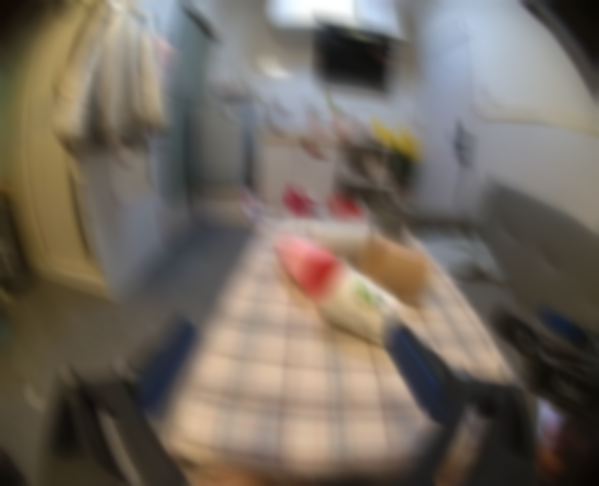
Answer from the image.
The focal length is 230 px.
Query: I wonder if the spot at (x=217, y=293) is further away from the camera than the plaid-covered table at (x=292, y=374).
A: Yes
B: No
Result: A
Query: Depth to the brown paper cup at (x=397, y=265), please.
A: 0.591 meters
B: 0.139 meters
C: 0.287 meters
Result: C
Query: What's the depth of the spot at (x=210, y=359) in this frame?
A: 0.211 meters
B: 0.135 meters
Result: A
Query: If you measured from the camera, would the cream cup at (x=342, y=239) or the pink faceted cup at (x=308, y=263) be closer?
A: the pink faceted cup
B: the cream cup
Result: A
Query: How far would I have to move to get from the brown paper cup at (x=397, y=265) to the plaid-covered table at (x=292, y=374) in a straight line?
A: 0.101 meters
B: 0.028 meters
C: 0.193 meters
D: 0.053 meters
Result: C
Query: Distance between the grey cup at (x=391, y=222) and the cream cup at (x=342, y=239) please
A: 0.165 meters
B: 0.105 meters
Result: B
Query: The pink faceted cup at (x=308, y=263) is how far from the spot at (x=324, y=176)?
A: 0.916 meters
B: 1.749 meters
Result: B
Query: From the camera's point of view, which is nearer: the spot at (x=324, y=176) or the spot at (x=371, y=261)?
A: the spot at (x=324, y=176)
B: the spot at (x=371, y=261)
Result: B
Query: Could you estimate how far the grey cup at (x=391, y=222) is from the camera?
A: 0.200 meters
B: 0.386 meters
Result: B
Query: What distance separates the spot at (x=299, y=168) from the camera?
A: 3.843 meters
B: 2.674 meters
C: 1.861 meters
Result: C
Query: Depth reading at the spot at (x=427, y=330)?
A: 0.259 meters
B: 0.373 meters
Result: A
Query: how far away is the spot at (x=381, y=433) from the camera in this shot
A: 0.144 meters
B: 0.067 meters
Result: A
